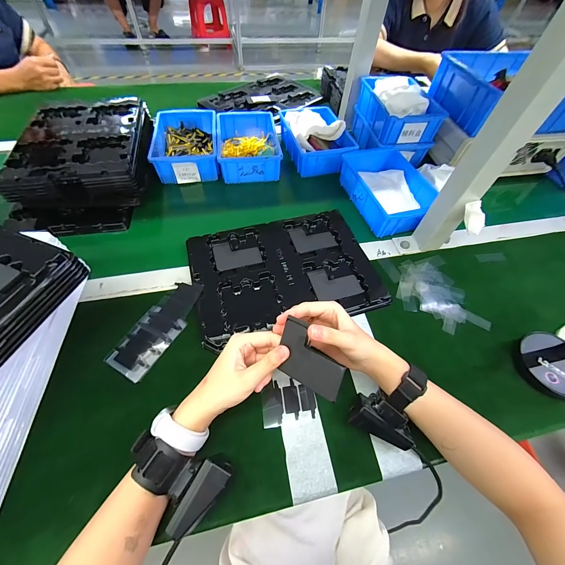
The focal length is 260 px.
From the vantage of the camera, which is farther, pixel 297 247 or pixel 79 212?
pixel 79 212

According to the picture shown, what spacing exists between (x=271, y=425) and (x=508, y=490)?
0.257 m

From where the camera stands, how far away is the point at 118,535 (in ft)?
0.782

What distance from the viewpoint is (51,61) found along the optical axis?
789mm

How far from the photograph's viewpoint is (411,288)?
45.4 centimetres

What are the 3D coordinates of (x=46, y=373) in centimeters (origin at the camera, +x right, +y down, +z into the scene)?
(-31.0, 11.9, 35.3)

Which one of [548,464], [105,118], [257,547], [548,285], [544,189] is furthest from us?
[548,464]

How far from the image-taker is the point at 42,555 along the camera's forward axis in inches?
10.70

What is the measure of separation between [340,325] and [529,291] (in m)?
0.450

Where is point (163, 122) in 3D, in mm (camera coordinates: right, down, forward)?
(-292, -394, 646)

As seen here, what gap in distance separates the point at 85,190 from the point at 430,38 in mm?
1246

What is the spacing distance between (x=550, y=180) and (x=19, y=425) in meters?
1.132

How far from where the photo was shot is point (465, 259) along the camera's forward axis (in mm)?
505

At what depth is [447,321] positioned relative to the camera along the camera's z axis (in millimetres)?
424

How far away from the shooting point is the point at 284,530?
0.389 metres

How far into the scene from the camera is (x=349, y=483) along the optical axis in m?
0.306

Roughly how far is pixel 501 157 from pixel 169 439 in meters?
0.513

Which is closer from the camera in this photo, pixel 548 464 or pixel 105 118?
pixel 105 118

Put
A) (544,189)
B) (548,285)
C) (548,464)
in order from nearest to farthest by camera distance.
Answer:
1. (548,285)
2. (544,189)
3. (548,464)

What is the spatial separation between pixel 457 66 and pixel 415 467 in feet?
2.488

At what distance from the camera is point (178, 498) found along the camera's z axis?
264 millimetres

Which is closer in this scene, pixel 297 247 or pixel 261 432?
pixel 261 432

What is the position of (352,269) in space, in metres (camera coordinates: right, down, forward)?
(0.122, -0.024, 0.454)
